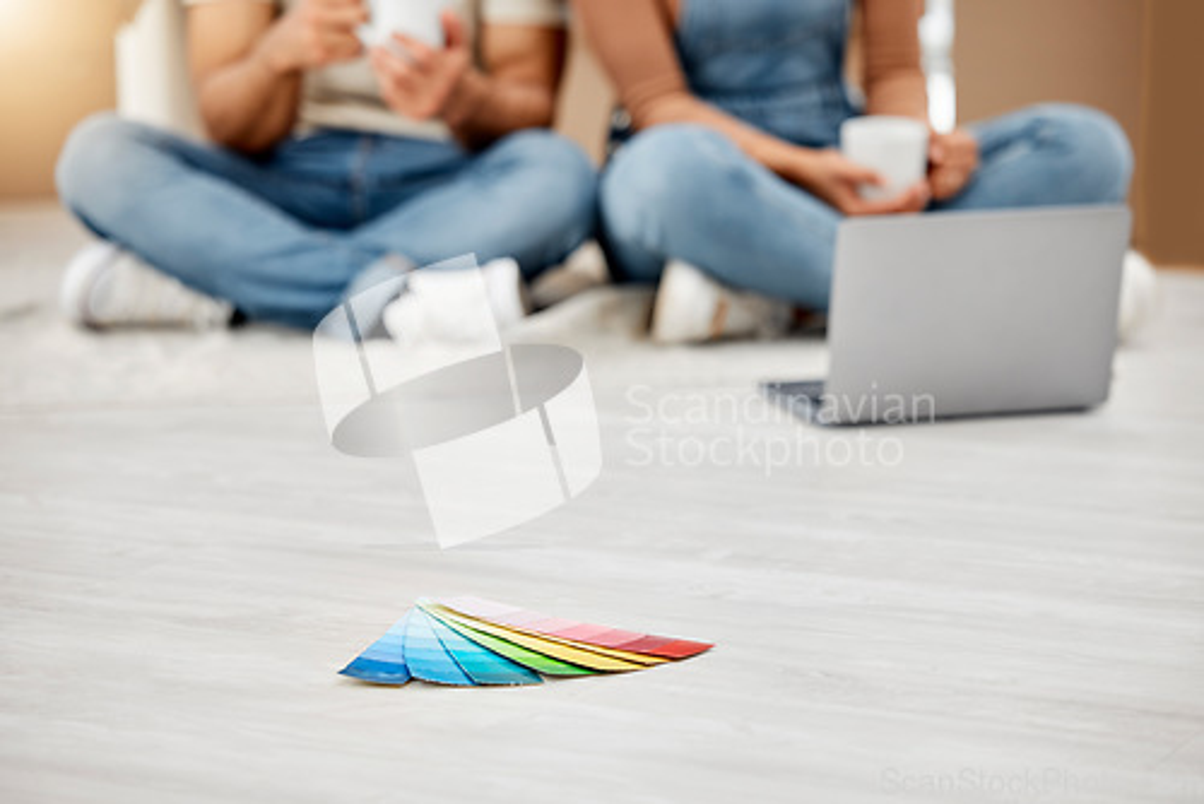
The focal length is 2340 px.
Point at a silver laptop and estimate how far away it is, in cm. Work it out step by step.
Position in the image: (969, 314)
Edges: (762, 386), (1118, 275)
Size in pixels = sqrt((1118 - 762)**2 + (386 - 275)**2) = 373 px
Actual size ~ 42.7 cm
Distance from the camera = focal length * actual size / size in pixels = 2340 * 42.7 / 373 = 267.9 cm
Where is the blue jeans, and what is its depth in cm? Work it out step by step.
Position in the image: (323, 208)
Edges: (63, 198), (593, 208)
Size in pixels = sqrt((593 - 63)**2 + (208 - 198)**2) = 530 px
Actual size ~ 72.6 cm
Distance from the camera = focal length * actual size / size in pixels = 2340 * 72.6 / 530 = 320.5 cm
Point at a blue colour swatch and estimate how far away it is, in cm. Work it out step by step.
Position in the image: (480, 658)
Edges: (420, 612), (543, 682)
Size in pixels = sqrt((543 - 420)**2 + (682 - 612)**2) = 142 px
Actual size ~ 12.2 cm
Distance from the camera = focal length * actual size / size in pixels = 2340 * 12.2 / 142 = 201.0 cm
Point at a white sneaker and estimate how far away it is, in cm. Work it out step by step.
Position in the image: (133, 294)
Edges: (63, 278), (229, 316)
Size in pixels = sqrt((229 - 63)**2 + (316 - 278)**2) = 170 px
Actual size ~ 23.6 cm
Distance from the camera = focal length * actual size / size in pixels = 2340 * 23.6 / 170 = 324.8 cm
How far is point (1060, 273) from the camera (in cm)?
268.6
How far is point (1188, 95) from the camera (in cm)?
387.0
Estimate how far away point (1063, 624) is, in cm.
210.6
